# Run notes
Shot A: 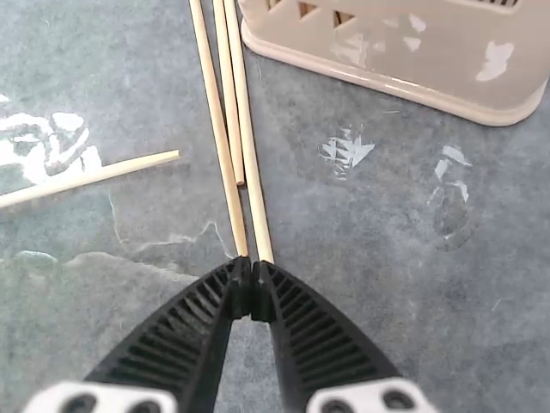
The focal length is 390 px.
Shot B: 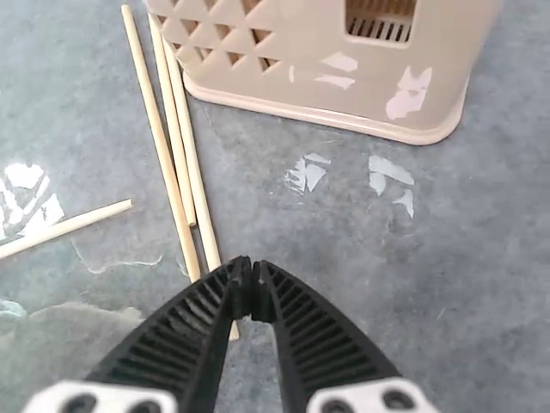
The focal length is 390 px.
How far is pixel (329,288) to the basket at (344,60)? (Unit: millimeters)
94 mm.

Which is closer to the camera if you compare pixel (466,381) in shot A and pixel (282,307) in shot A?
Pixel (282,307) in shot A.

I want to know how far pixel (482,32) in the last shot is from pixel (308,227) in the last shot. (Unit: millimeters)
100 mm.

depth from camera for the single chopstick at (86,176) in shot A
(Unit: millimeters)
195 mm.

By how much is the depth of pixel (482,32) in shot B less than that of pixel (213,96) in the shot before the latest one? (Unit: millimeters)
66 mm.

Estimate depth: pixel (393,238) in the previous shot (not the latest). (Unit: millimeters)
163 mm.

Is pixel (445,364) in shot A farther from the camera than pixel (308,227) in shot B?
Nope.

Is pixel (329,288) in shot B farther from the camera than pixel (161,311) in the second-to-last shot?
Yep.

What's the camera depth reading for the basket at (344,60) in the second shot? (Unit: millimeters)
153 mm.

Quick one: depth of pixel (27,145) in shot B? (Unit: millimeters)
223 mm.

